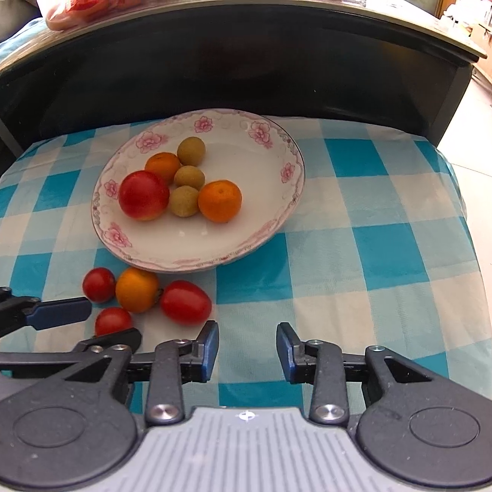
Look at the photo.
Operator: Can you estimate how wide the oval red tomato actually is?
A) 34 millimeters
B) 17 millimeters
C) 8 millimeters
Robot: A)
Operator: Work out how far the dark curved table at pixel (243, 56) is from the camera's viewpoint.
A) 48 millimeters
B) 472 millimeters
C) 102 millimeters
D) 220 millimeters
Robot: D)
Operator: What is the distance between the camera and the blue-and-white checked cloth?
A) 443 millimeters
B) 211 millimeters
Robot: B)
Operator: Tell me: the white floral plate or the oval red tomato, which is nearer the camera?
A) the oval red tomato
B) the white floral plate
Robot: A)
